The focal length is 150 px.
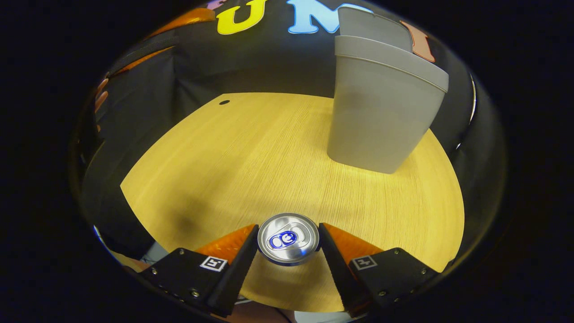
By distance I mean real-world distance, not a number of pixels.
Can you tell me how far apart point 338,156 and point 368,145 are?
0.07 metres

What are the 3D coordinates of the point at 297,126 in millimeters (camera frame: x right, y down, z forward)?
(27, -127, 391)

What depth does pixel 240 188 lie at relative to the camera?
10.48 inches

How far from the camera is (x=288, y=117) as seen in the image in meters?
0.43

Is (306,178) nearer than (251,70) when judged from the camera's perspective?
Yes

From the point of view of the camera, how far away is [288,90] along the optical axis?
561mm

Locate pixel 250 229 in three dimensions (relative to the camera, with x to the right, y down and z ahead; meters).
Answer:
(-0.040, 0.075, 0.131)

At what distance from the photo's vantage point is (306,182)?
0.27 m

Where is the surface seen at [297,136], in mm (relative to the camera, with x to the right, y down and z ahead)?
(23, -87, 362)

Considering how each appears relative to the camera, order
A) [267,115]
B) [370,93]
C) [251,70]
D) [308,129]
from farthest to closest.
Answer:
[251,70]
[267,115]
[308,129]
[370,93]

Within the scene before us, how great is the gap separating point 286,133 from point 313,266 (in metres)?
0.34

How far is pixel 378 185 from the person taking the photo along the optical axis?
0.849ft

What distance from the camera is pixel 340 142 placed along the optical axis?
263 mm

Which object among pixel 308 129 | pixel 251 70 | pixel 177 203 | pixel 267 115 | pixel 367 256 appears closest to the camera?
pixel 367 256

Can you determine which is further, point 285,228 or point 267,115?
point 267,115

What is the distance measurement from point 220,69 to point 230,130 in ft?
1.58

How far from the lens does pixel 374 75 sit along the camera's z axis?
0.417 ft

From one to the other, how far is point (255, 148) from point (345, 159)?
0.694ft

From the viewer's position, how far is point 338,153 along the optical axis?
0.938 ft

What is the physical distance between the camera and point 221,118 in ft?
1.47

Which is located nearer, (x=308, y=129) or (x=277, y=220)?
(x=277, y=220)

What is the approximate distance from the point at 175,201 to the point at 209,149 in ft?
0.60

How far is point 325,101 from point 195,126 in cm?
51.9
